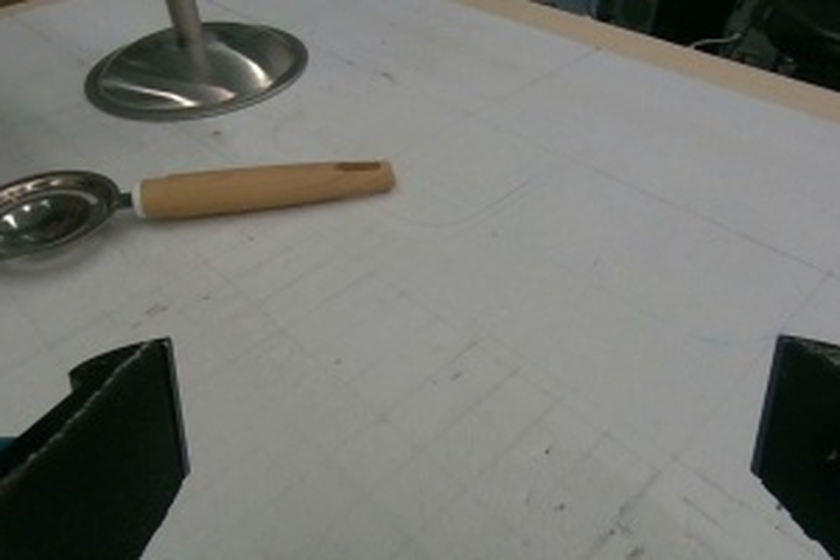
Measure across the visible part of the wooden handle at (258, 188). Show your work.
True size ≈ 12.0 cm
Edges: (136, 201), (392, 175)
Apparent size = √((392 − 136)² + (201 − 175)²) = 257 px
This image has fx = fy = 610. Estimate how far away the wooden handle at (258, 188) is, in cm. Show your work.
Depth = focal length × true size ÷ apparent size = 610 × 12.0 ÷ 257 = 28.5 cm
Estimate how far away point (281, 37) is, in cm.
43.0
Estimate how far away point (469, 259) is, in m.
0.264
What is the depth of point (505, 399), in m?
0.212
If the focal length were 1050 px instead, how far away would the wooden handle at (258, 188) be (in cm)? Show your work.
Depth = focal length × true size ÷ apparent size = 1050 × 12.0 ÷ 257 = 49.0 cm
